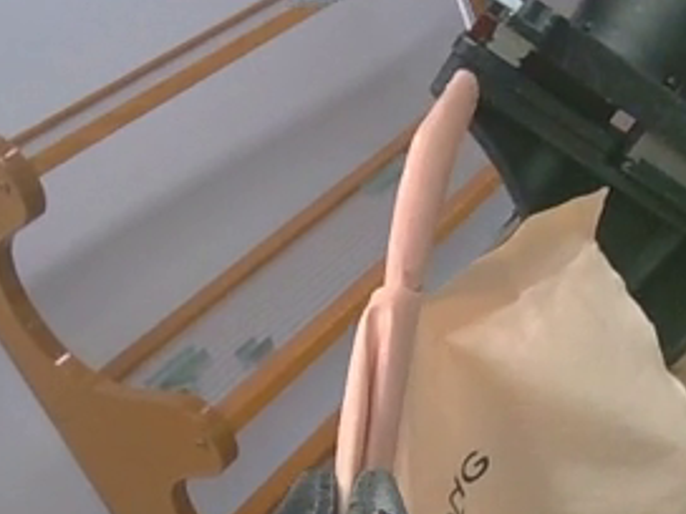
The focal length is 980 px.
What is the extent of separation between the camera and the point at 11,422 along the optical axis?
1.893 feet

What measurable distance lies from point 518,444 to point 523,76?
0.319 feet

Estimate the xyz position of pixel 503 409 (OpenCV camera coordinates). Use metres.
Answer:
(0.032, 0.030, 0.193)

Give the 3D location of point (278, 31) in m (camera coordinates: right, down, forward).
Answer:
(-0.033, -0.119, 0.535)

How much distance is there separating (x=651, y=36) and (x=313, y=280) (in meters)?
0.352

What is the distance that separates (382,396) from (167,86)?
0.359 meters

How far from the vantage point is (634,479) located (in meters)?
0.206

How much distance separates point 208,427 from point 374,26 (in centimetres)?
43.4

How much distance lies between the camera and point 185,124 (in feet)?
2.117

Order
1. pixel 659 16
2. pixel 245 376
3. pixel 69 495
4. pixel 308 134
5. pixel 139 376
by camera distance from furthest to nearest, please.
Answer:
pixel 308 134 → pixel 69 495 → pixel 139 376 → pixel 245 376 → pixel 659 16

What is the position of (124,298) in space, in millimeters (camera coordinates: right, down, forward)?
(-132, 26, 605)

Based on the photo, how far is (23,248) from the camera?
562mm

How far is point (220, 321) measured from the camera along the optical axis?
56.9 centimetres

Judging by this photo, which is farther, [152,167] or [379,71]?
[379,71]

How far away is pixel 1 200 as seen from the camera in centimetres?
44.0

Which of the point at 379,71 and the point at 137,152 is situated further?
the point at 379,71

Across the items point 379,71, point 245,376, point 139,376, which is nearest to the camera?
point 245,376

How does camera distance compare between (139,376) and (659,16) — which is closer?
(659,16)

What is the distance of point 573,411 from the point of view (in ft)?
0.657

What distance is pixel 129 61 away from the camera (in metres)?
0.652

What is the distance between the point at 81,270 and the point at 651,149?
422 millimetres

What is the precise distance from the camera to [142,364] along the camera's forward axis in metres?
0.558

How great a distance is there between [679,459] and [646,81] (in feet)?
0.290
